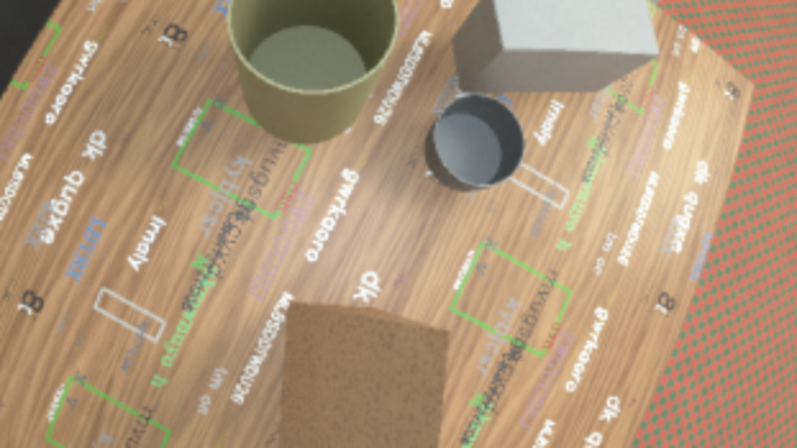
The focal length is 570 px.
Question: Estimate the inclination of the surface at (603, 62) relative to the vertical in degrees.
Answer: 2

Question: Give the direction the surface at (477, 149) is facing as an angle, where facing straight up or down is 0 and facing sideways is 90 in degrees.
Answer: 0

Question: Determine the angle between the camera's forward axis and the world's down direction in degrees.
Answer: 12

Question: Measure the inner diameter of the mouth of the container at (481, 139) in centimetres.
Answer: 5.9

